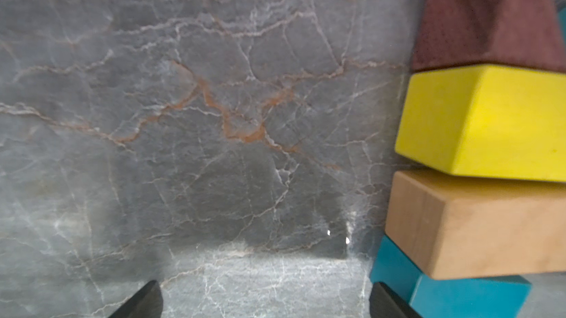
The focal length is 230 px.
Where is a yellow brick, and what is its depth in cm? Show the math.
Pixel: (491, 120)
Edge pixels: (489, 176), (496, 65)
Apparent span = √((496 − 489)² + (176 − 65)²) = 111 px
Real span ≈ 2.9 cm
Depth = focal length × real span / apparent span = 230 × 2.9 / 111 = 6.0 cm
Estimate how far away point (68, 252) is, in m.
0.093
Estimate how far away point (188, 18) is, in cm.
7.5
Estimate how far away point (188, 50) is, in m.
0.077
